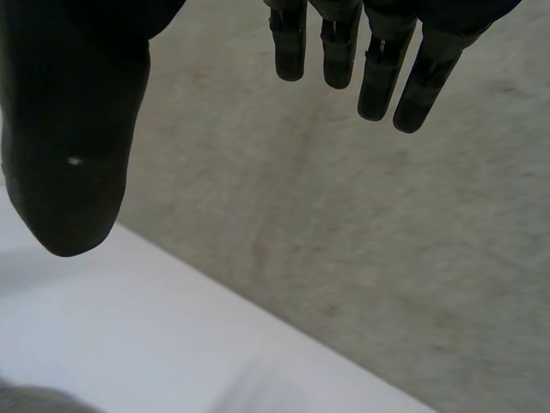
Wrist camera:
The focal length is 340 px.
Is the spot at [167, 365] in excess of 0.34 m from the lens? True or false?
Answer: true
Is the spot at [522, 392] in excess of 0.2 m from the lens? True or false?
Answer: true
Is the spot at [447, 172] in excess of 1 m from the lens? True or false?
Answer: false
